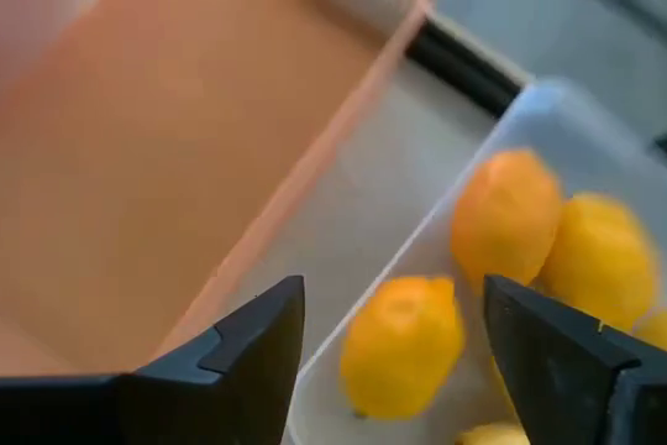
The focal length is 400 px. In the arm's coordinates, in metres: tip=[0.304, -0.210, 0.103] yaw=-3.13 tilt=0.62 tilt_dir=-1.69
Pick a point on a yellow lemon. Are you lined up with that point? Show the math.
Yellow lemon: at (600, 271)
Spot straight below the gripper: (374, 304)
Error right in the image ≈ 0.109 m
Error up in the image ≈ 0.017 m
Image right, in the arm's axes = (cos(yaw), sin(yaw)) = (cos(-3.13), sin(-3.13)) = (-1.000, -0.012)
Image up, in the arm's axes = (-sin(yaw), cos(yaw)) = (0.012, -1.000)
Move = error right · image right + error up · image up = 0.109 · (-1.000, -0.012) + 0.017 · (0.012, -1.000) = (-0.109, -0.018) m
New position = tip + move = (0.304, -0.210) + (-0.109, -0.018) = (0.195, -0.228) m
Length of the move = √((-0.109)² + (-0.018)²) = 0.110 m
Lined up (within 0.02 m)? 0.110 ≥ 0.02, so no
